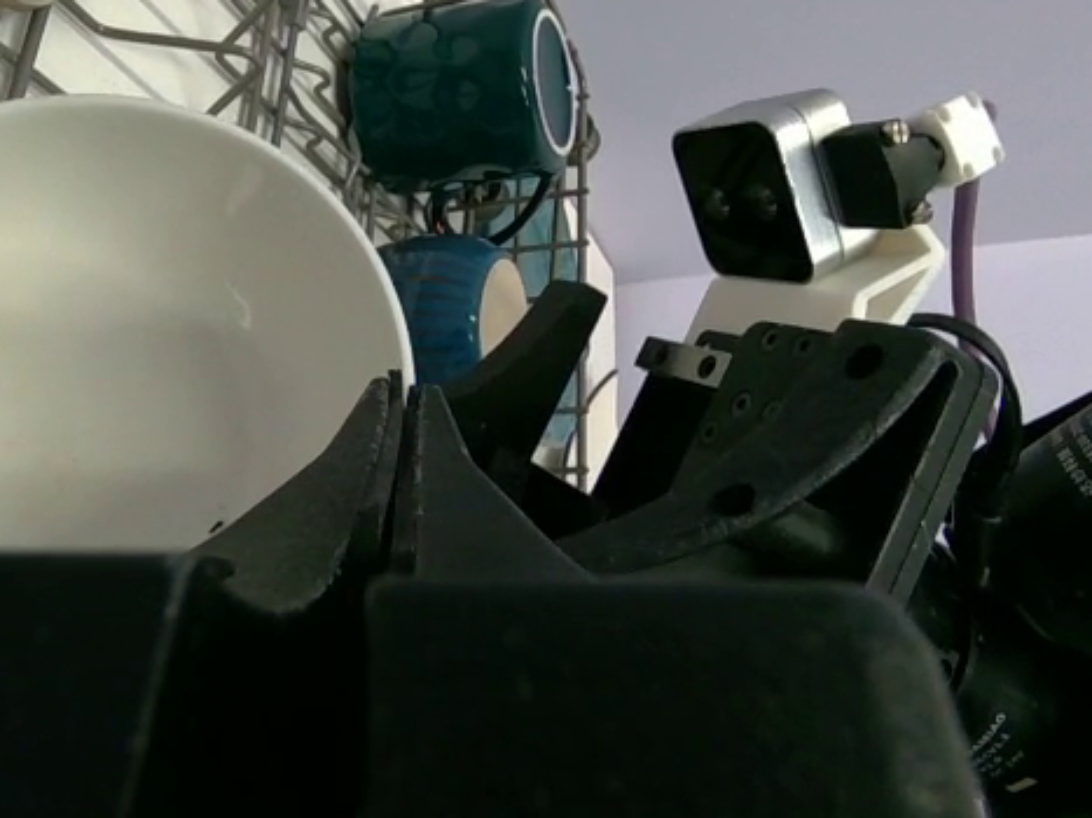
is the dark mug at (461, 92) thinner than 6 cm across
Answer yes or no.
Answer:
no
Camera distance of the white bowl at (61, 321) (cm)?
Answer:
19.7 cm
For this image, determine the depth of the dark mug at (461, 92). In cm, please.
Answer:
40.7 cm
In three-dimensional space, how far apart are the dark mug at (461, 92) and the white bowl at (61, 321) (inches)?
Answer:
9.7 in
